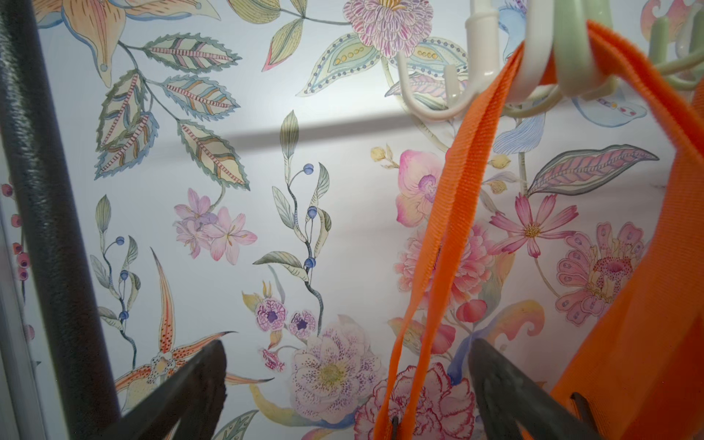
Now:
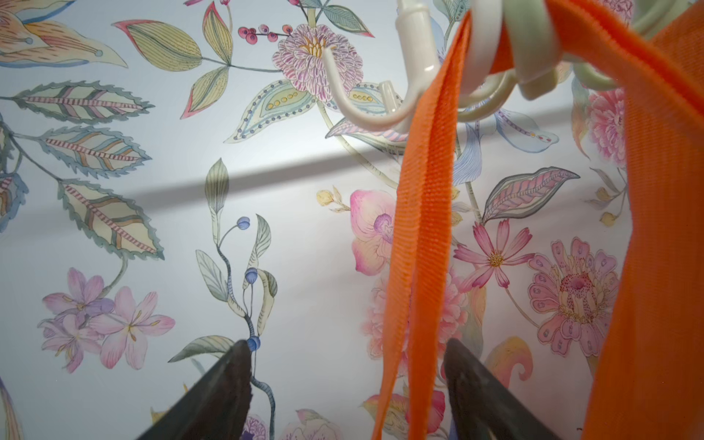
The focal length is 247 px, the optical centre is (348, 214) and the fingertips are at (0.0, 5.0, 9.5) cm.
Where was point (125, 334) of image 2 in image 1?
[225, 240]
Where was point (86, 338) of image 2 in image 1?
[201, 238]
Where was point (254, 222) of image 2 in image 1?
[316, 169]
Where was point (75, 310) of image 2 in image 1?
[193, 218]
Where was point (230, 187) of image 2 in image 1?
[299, 137]
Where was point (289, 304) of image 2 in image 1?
[339, 239]
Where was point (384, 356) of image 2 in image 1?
[411, 293]
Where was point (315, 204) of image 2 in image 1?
[368, 158]
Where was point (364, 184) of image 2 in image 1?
[415, 145]
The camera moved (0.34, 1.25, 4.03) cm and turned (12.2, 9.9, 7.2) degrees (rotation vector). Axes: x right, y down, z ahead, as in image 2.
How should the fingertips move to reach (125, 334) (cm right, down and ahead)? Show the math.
Match in image 1: (225, 240)
Lens distortion: small
Corrected for the turn = (225, 240) rotated by (-12.2, -9.9, -7.2) degrees = (165, 323)
Shift in x = 165 - 125 = 40 px
Pixels from centre = 165 - 348 = -183 px
Depth = (focal length · move right - pixels from centre · move ahead) / shift = (247 · 0.34 - (-183) · 4.03) / 40 = (83.98 - (-737.49)) / 40 = 821.47 / 40 = 20.5 cm
Right of the camera ≈ -18.6 cm
Down from the camera ≈ 9.4 cm
From the fingertips = (right, down, depth) - fingertips = (-18.6, 9.4, 20.5) - (0.0, 5.0, 9.5) = (-18.6, 4.4, 11.0) cm
Would the fingertips close on that exact spot? no
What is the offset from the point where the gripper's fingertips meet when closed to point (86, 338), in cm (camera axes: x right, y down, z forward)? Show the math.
Match in image 1: (201, 238)
Lens distortion: small
Corrected for the turn = (201, 238) rotated by (-12.2, -9.9, -7.2) degrees = (133, 326)
Shift in x = 133 - 86 = 47 px
Pixels from centre = 133 - 348 = -215 px
Depth = (focal length · move right - pixels from centre · move ahead) / shift = (247 · 0.34 - (-215) · 4.03) / 47 = (83.98 - (-866.45)) / 47 = 950.43 / 47 = 20.2 cm
Right of the camera ≈ -21.5 cm
Down from the camera ≈ 9.5 cm
From the fingertips = (right, down, depth) - fingertips = (-21.5, 9.5, 20.2) - (0.0, 5.0, 9.5) = (-21.5, 4.5, 10.7) cm
Would the fingertips close on that exact spot? no
